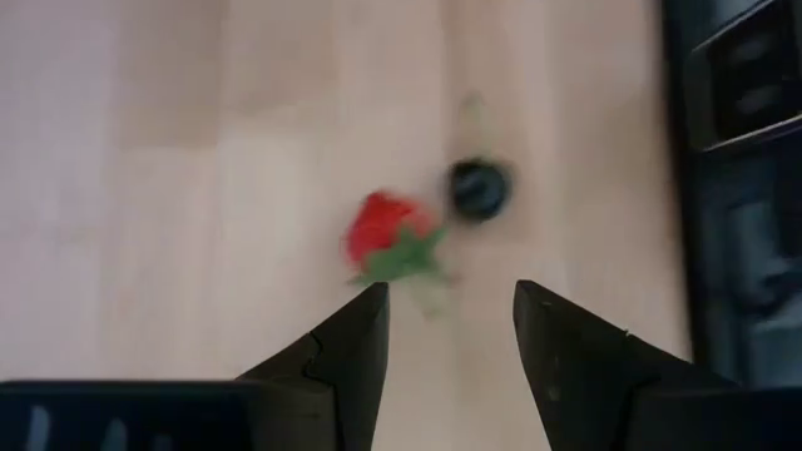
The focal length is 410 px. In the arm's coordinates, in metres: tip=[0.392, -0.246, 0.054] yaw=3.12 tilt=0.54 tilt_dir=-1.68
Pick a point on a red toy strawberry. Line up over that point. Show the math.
Red toy strawberry: pixel (394, 237)
Going straight down, the gripper lands at: (423, 302)
Error right in the image ≈ -0.013 m
Error up in the image ≈ 0.021 m
Image right, in the arm's axes = (cos(yaw), sin(yaw)) = (cos(3.12), sin(3.12)) = (-1.000, 0.022)
Image up, in the arm's axes = (-sin(yaw), cos(yaw)) = (-0.022, -1.000)
Move = error right × image right + error up × image up = -0.013 × (-1.000, 0.022) + 0.021 × (-0.022, -1.000) = (0.013, -0.021) m
New position = tip + move = (0.392, -0.246) + (0.013, -0.021) = (0.405, -0.267) m
Distance to move = √(0.013² + (-0.021)²) = 0.025 m
Lined up before the move (within 0.02 m)? 0.025 ≥ 0.02, so no
